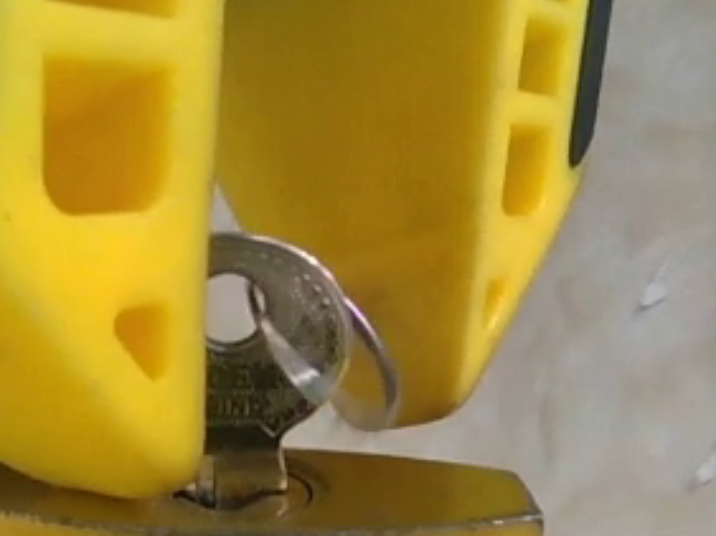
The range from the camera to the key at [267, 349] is 8.0 centimetres.
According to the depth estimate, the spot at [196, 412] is 7.2 centimetres from the camera.
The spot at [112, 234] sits 6.2 centimetres from the camera.
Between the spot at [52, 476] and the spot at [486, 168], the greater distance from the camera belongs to the spot at [486, 168].
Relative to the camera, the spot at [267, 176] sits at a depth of 12.3 centimetres.
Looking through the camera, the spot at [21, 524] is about 7.3 centimetres away.
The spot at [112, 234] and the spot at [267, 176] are 6.2 centimetres apart.
